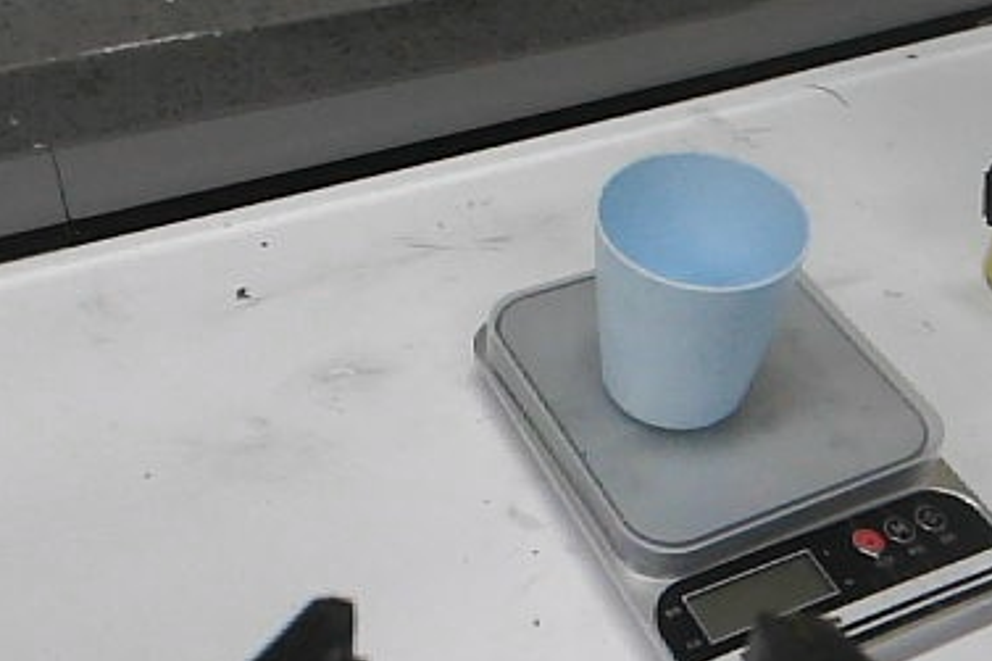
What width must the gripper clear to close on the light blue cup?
around 0.065 metres
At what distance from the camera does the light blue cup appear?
around 0.484 metres
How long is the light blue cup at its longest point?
around 0.100 metres
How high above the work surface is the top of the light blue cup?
around 0.122 metres
